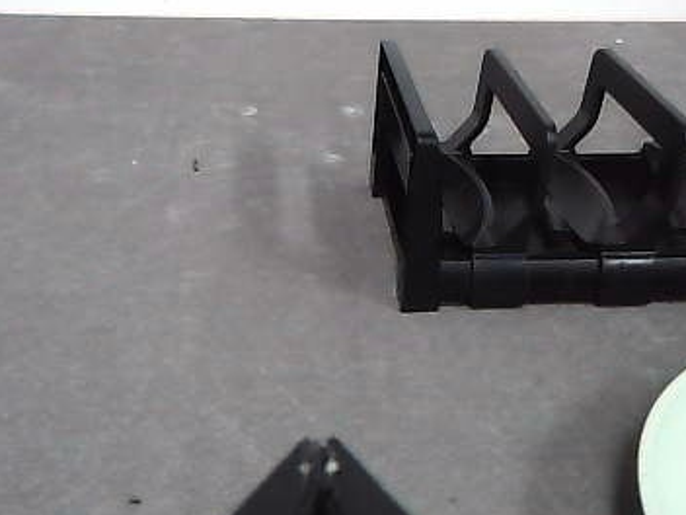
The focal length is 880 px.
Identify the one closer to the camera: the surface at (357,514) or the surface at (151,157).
The surface at (357,514).
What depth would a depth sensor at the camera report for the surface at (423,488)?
28.3cm.
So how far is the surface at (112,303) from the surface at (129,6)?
41.7cm.
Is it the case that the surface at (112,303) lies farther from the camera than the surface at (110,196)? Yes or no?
No.
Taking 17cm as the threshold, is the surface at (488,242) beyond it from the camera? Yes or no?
Yes.
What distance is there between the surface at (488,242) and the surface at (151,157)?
20.5cm.
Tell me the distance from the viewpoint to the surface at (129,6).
71.1cm.
